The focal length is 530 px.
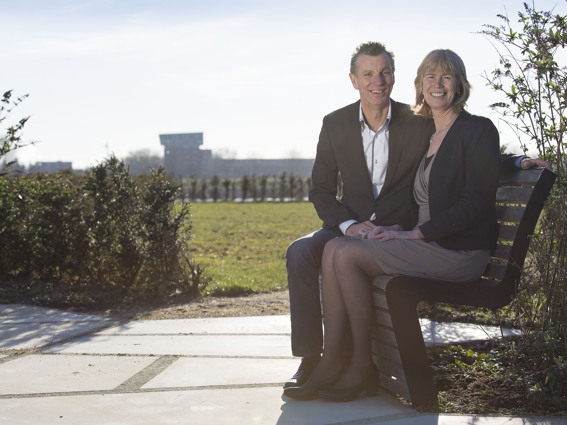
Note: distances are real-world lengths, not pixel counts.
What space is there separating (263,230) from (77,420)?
12005mm

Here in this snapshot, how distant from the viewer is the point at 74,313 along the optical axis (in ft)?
13.6

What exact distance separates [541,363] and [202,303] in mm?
3236

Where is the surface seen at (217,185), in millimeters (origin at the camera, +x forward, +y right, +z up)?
(31479, -3914, 1600)

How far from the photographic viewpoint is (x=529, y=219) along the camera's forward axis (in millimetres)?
2244

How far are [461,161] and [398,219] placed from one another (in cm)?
53

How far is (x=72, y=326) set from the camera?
370 centimetres

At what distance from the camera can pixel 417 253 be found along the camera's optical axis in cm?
235

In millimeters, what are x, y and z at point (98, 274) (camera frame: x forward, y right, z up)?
(5502, -1898, -637)

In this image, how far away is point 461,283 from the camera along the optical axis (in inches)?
87.6

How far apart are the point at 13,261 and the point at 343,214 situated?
3.98m

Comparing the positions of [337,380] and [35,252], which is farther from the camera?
[35,252]

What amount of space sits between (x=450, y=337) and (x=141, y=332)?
6.53ft

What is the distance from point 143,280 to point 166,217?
2.20ft

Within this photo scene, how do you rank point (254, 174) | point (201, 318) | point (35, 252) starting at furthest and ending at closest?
point (254, 174)
point (35, 252)
point (201, 318)

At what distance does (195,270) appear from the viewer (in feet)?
17.8

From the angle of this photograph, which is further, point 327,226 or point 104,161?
point 104,161

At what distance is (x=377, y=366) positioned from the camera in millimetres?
2397

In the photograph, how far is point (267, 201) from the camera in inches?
1164

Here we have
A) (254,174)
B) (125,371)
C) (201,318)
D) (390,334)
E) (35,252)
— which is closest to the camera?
(390,334)

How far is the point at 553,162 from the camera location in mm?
2386

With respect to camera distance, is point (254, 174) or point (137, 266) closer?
point (137, 266)

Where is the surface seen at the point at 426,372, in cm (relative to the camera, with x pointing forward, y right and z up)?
(217, 59, -65)
